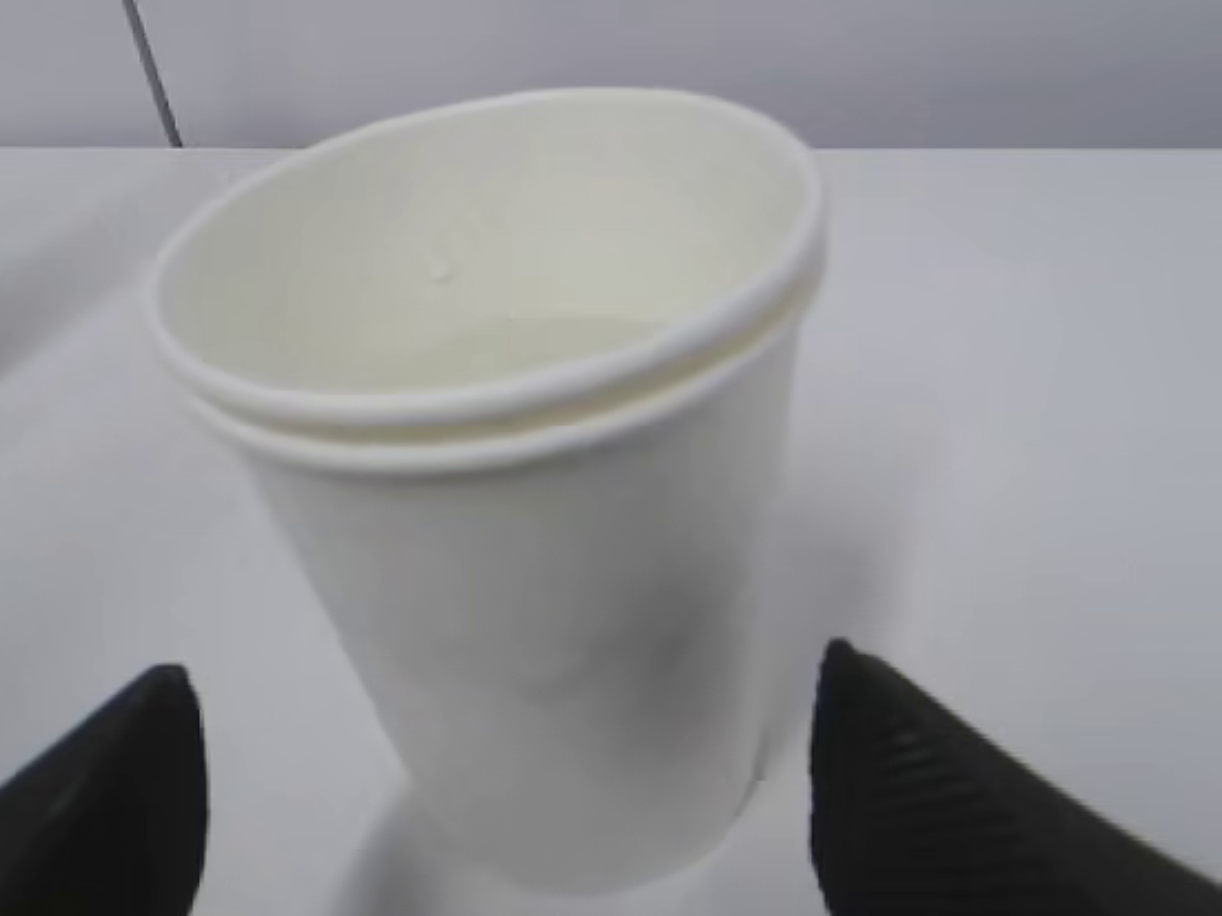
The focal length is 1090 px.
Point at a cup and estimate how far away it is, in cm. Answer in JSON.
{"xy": [513, 557], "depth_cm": 10.8}
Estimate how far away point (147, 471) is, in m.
0.266
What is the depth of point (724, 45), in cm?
37.7
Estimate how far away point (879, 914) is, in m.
0.102
